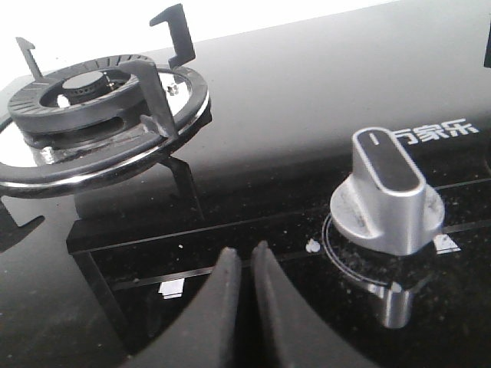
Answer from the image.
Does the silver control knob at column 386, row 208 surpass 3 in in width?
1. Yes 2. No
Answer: 2.
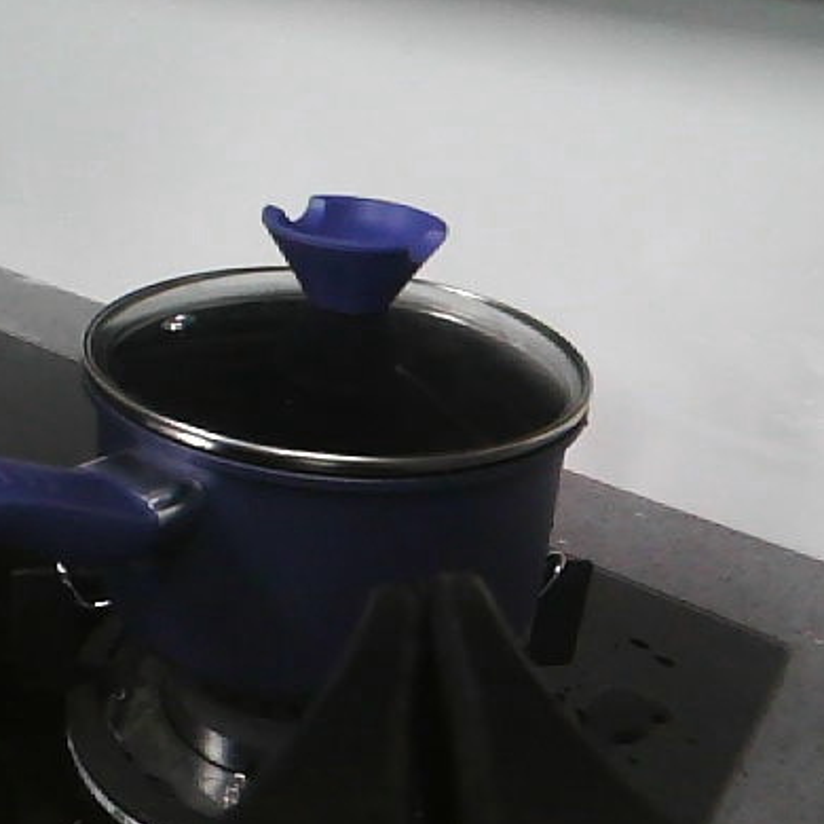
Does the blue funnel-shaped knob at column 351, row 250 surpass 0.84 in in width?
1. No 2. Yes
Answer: 2.
